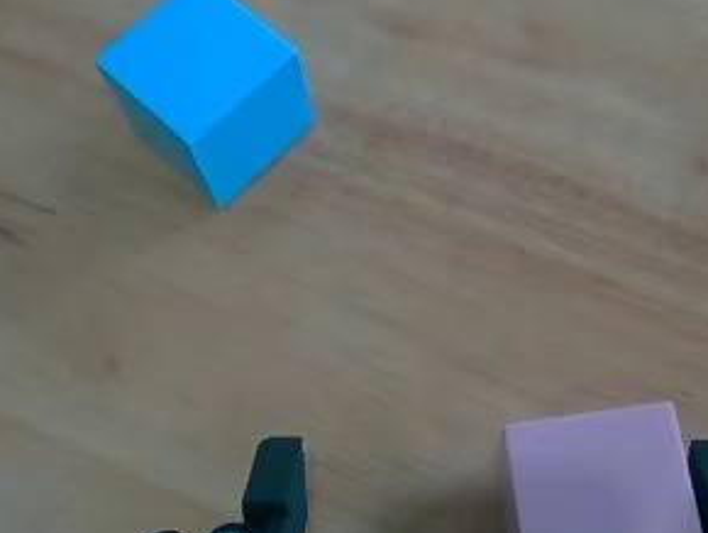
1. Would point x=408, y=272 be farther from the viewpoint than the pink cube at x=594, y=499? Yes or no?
Yes
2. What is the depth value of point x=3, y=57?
23.8 centimetres.
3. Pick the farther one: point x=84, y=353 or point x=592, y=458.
Point x=84, y=353 is the more distant one.
